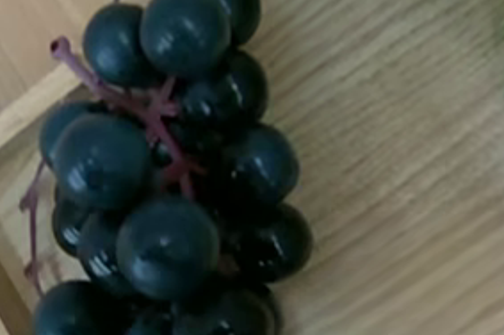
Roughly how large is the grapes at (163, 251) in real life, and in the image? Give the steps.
Physical size ~ 2.1 cm
Edges: (130, 285), (204, 211)
Size in the image = sqrt((204 - 130)**2 + (285 - 211)**2) = 105 px
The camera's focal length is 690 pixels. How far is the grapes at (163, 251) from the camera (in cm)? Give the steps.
Depth = focal length * physical size / size in the image = 690 * 2.1 / 105 = 13.8 cm
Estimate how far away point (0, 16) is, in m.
0.233
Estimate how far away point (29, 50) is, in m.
0.231
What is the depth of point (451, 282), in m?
0.188
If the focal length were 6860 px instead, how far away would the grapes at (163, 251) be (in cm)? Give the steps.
Depth = focal length * physical size / size in the image = 6860 * 2.1 / 105 = 137.2 cm
